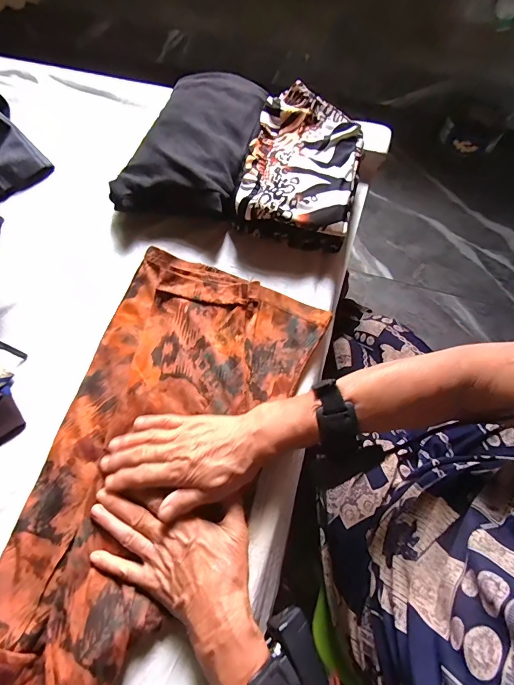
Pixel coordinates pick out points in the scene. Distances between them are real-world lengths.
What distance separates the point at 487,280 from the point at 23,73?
1.328m

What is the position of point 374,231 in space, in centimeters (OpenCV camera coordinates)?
(40.1, -37.9, 125.8)

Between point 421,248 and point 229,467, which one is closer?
point 229,467

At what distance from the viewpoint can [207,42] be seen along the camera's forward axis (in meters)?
1.593

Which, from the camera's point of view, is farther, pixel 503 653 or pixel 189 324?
pixel 189 324

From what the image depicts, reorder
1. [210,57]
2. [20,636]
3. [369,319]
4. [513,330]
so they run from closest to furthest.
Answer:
[20,636] → [369,319] → [513,330] → [210,57]

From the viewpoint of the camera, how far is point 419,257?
126.0cm

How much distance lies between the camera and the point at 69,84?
2.208 feet

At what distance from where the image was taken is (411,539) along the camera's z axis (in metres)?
0.363

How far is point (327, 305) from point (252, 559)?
30.5cm

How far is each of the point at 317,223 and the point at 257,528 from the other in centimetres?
36.0

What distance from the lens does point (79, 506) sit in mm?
361

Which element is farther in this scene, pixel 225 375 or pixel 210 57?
pixel 210 57

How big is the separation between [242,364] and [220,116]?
1.198ft

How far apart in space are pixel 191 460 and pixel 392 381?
0.664ft

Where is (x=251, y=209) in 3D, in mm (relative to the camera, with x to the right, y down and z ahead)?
(-7, -169, 470)

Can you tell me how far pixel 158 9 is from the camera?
5.479ft

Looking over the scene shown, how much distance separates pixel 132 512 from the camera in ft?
1.170

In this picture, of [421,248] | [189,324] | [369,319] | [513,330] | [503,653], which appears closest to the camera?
[503,653]

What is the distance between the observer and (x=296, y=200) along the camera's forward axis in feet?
1.560

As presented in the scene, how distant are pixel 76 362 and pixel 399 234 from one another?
45.53 inches

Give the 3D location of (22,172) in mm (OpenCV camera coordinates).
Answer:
(-350, -255, 554)

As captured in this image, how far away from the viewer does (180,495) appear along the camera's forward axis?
344mm
